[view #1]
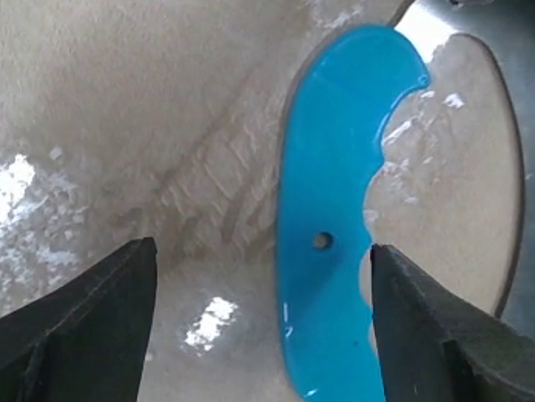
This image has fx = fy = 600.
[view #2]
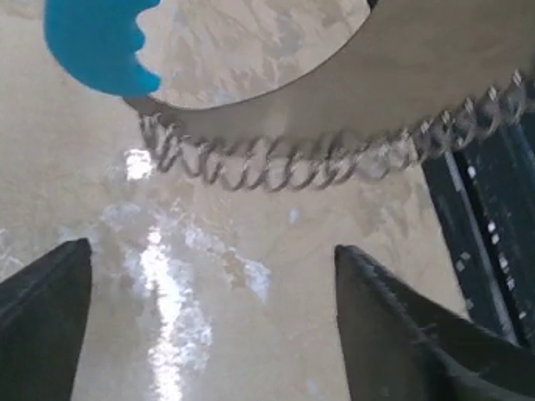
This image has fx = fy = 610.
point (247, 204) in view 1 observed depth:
0.164 m
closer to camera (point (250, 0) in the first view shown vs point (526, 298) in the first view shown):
point (250, 0) in the first view shown
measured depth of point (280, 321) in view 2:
0.334 m
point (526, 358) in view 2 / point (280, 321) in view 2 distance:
0.253 m
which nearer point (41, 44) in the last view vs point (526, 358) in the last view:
point (526, 358) in the last view
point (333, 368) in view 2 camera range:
0.337 m
